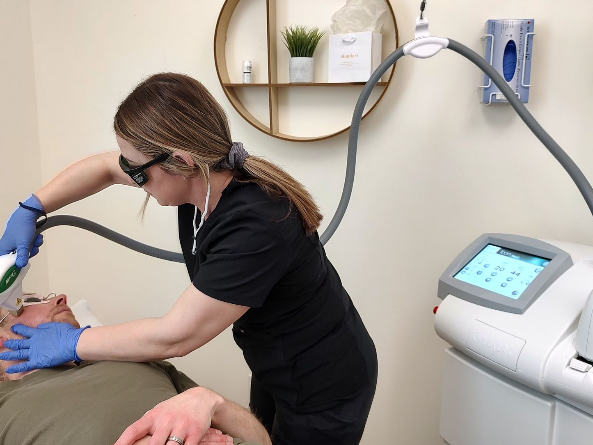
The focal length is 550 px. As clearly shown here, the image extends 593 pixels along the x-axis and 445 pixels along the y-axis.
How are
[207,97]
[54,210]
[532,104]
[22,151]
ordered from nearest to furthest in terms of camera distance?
[207,97], [54,210], [532,104], [22,151]

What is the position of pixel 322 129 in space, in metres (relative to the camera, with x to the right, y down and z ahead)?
(0.09, -0.32, 1.89)

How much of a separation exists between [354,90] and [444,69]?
29 cm

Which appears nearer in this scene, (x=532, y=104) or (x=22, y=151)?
(x=532, y=104)

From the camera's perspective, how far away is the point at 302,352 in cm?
121

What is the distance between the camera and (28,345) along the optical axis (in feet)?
3.96

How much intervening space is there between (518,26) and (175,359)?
1724 millimetres

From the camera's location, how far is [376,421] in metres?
2.07

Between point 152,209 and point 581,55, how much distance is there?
1538 millimetres

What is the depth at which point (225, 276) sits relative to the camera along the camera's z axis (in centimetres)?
100

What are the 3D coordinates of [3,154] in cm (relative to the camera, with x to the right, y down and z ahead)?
(-106, -25, 193)

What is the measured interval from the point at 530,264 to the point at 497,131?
0.53 m

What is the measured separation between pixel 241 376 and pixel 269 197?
126 cm

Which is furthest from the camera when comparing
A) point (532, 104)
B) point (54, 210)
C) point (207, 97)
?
point (532, 104)

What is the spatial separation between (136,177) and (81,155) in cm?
113

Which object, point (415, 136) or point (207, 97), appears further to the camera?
point (415, 136)

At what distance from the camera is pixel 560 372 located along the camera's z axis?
1.14 meters

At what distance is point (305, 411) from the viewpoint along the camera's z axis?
1.26 m

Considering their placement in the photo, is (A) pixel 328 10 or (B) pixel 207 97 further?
(A) pixel 328 10

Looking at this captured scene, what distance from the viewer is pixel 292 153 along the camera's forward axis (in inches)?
75.8

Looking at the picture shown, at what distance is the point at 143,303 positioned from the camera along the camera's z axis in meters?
2.17

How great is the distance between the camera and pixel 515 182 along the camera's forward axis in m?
1.77

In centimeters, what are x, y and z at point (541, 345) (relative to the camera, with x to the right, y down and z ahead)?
(52, 26, 120)
